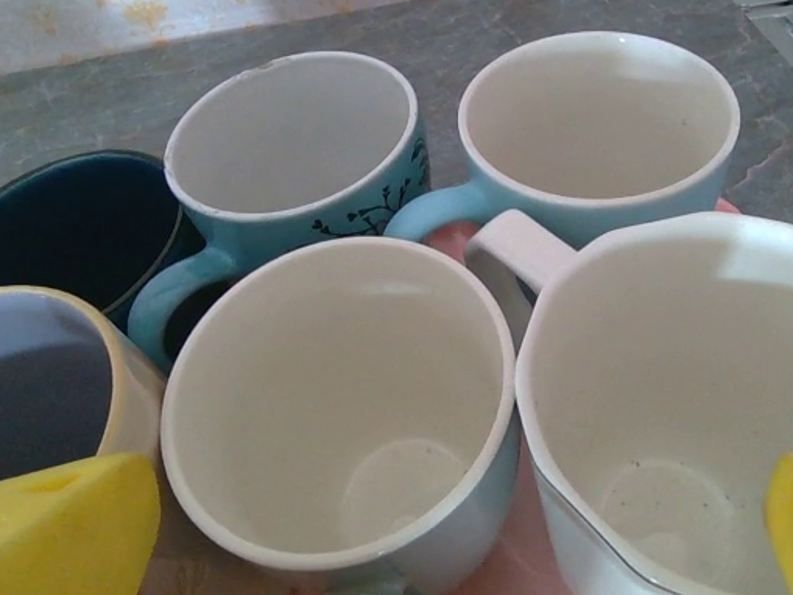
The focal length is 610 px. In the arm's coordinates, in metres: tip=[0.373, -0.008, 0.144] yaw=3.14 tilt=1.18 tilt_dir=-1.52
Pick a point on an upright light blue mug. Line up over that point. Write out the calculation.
Upright light blue mug: at (337, 401)
Spot straight below the gripper: below the picture
Gap right in the picture ≈ -0.049 m
Gap up in the picture ≈ 0.057 m
Picture right, in the arm's axes = (cos(yaw), sin(yaw)) = (cos(3.14), sin(3.14)) = (-1.000, 0.002)
Picture up, in the arm's axes = (-sin(yaw), cos(yaw)) = (-0.002, -1.000)
Move = gap right × picture right + gap up × picture up = -0.049 × (-1.000, 0.002) + 0.057 × (-0.002, -1.000) = (0.049, -0.057) m
New position = tip + move = (0.373, -0.008) + (0.049, -0.057) = (0.422, -0.065) m
Distance to move = √(0.049² + (-0.057)²) = 0.075 m
Lined up already (within 0.02 m)? 0.075 ≥ 0.02, so no
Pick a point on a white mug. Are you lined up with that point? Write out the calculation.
White mug: at (734, 385)
Spot straight below the gripper: below the picture
Gap right in the picture ≈ 0.067 m
Gap up in the picture ≈ 0.047 m
Picture right, in the arm's axes = (cos(yaw), sin(yaw)) = (cos(3.14), sin(3.14)) = (-1.000, 0.002)
Picture up, in the arm's axes = (-sin(yaw), cos(yaw)) = (-0.002, -1.000)
Move = gap right × picture right + gap up × picture up = 0.067 × (-1.000, 0.002) + 0.047 × (-0.002, -1.000) = (-0.067, -0.047) m
New position = tip + move = (0.373, -0.008) + (-0.067, -0.047) = (0.306, -0.055) m
Distance to move = √((-0.067)² + (-0.047)²) = 0.082 m
Lined up (within 0.02 m)? 0.082 ≥ 0.02, so no
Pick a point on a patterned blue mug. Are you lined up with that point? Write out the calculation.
Patterned blue mug: at (290, 136)
Spot straight below the gripper: below the picture
Gap right in the picture ≈ -0.066 m
Gap up in the picture ≈ 0.143 m
Picture right, in the arm's axes = (cos(yaw), sin(yaw)) = (cos(3.14), sin(3.14)) = (-1.000, 0.002)
Picture up, in the arm's axes = (-sin(yaw), cos(yaw)) = (-0.002, -1.000)
Move = gap right × picture right + gap up × picture up = -0.066 × (-1.000, 0.002) + 0.143 × (-0.002, -1.000) = (0.066, -0.143) m
New position = tip + move = (0.373, -0.008) + (0.066, -0.143) = (0.439, -0.151) m
Distance to move = √(0.066² + (-0.143)²) = 0.157 m
Lined up (within 0.02 m)? 0.157 ≥ 0.02, so no
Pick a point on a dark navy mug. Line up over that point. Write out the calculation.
Dark navy mug: at (64, 221)
Spot straight below the gripper: below the picture
Gap right in the picture ≈ -0.160 m
Gap up in the picture ≈ 0.129 m
Picture right, in the arm's axes = (cos(yaw), sin(yaw)) = (cos(3.14), sin(3.14)) = (-1.000, 0.002)
Picture up, in the arm's axes = (-sin(yaw), cos(yaw)) = (-0.002, -1.000)
Move = gap right × picture right + gap up × picture up = -0.160 × (-1.000, 0.002) + 0.129 × (-0.002, -1.000) = (0.160, -0.129) m
New position = tip + move = (0.373, -0.008) + (0.160, -0.129) = (0.533, -0.137) m
Distance to move = √(0.160² + (-0.129)²) = 0.206 m
Lined up already (within 0.02 m)? 0.206 ≥ 0.02, so no
